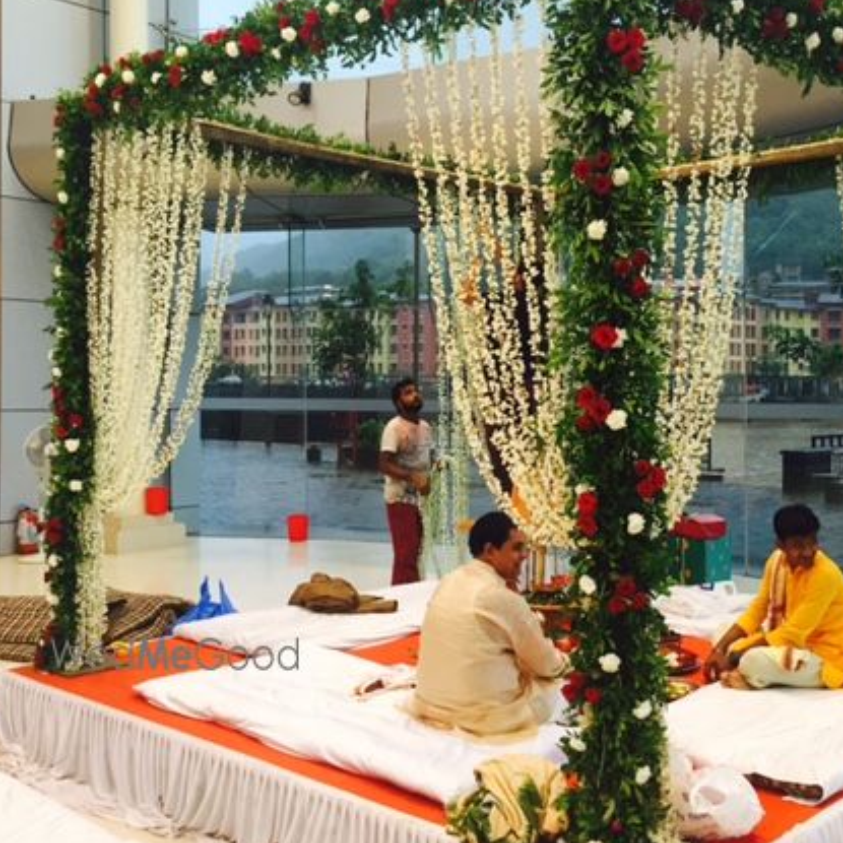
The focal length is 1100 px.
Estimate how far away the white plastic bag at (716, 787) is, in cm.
319.3
